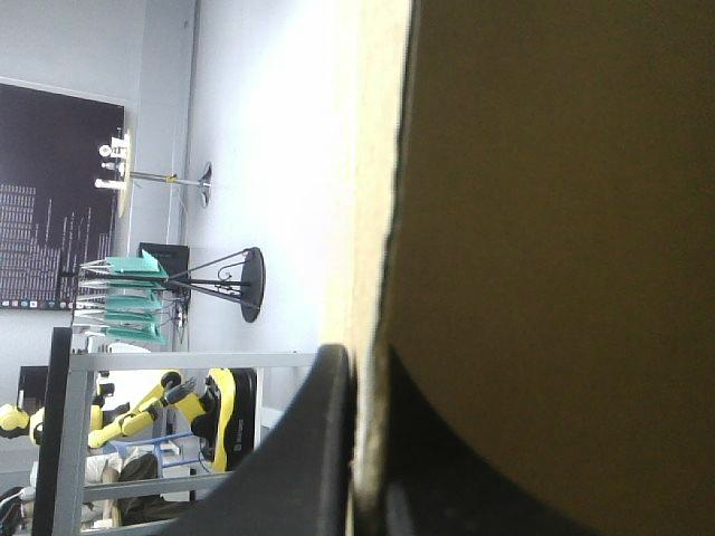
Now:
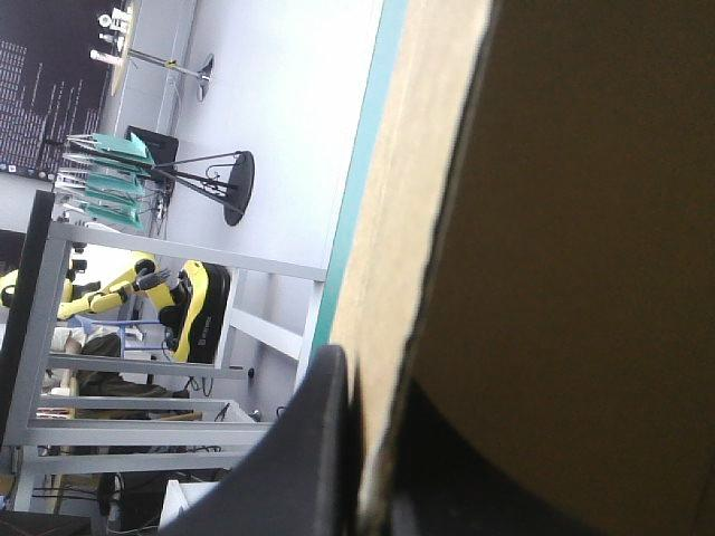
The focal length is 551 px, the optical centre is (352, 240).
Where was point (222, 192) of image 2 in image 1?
[237, 291]
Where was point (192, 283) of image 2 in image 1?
[219, 387]
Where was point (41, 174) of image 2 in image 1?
[62, 305]
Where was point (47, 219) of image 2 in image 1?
[67, 353]
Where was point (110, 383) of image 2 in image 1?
[152, 506]
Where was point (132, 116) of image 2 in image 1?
[142, 233]
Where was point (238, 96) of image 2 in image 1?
[238, 197]
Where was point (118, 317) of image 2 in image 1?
[153, 435]
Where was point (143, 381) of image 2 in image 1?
[186, 498]
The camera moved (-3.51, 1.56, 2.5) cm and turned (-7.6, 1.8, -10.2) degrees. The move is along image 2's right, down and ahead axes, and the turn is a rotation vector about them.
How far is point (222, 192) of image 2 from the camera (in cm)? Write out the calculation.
Same point in image 1: (237, 291)
Lens distortion: small
Corrected for the turn = (237, 291) rotated by (7.6, -1.8, 10.2) degrees = (218, 195)
Disparity in x = 218 - 222 = -4 px, too small to triangulate
Depth ≈ 367.4 cm
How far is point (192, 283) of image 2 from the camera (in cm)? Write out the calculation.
Same point in image 1: (219, 387)
Lens distortion: small
Corrected for the turn = (219, 387) rotated by (7.6, -1.8, 10.2) degrees = (187, 286)
Disparity in x = 187 - 192 = -5 px, too small to triangulate
Depth ≈ 336.9 cm
